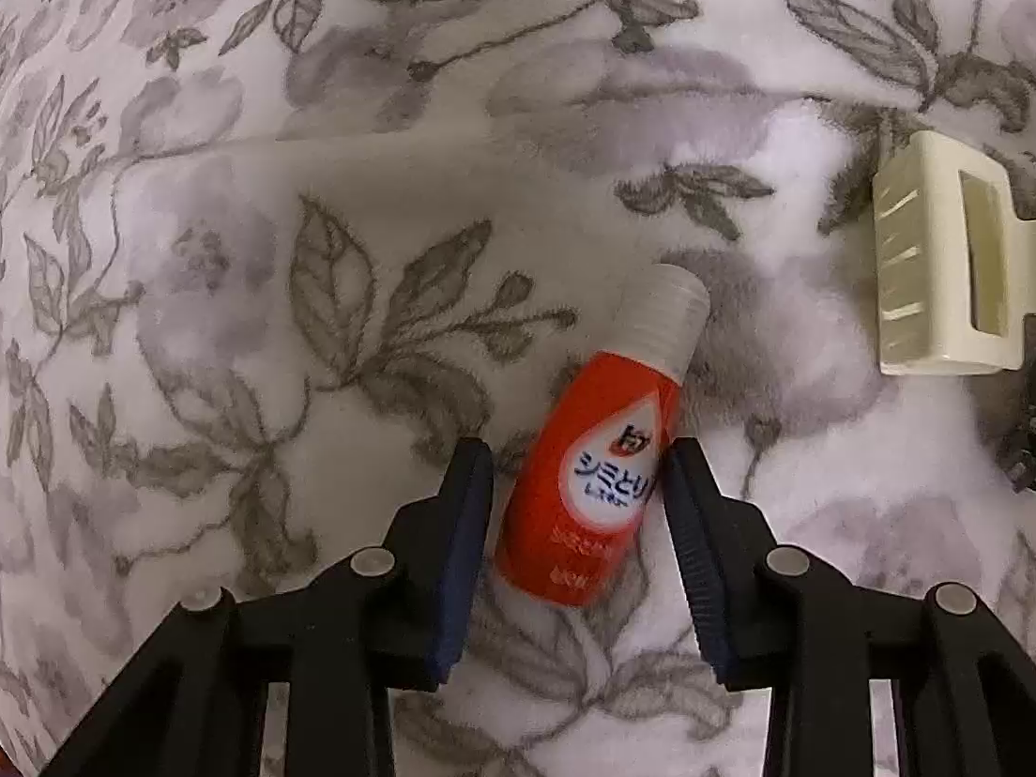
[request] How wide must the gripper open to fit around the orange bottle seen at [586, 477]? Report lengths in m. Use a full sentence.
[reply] From the image, the width of the orange bottle seen at [586, 477] is estimated at 0.023 m.
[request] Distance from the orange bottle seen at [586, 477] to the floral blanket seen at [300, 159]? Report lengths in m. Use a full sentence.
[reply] The distance from the floral blanket seen at [300, 159] to the orange bottle seen at [586, 477] is 0.111 m.
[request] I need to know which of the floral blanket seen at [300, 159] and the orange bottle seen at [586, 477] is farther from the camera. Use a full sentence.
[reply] Looking at the floral blanket seen at [300, 159] and the orange bottle seen at [586, 477], the one further back is the floral blanket.
